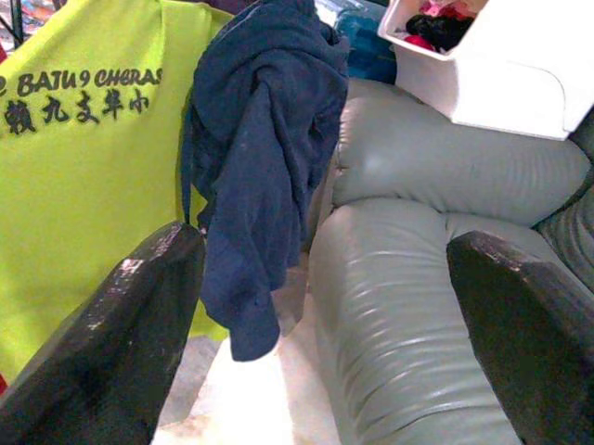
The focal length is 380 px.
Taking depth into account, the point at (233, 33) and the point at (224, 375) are 774 mm apart.
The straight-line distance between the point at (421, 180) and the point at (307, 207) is 380 mm.
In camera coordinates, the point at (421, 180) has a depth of 734 mm.
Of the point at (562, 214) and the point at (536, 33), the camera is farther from the point at (562, 214).
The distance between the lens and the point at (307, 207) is 440 mm.
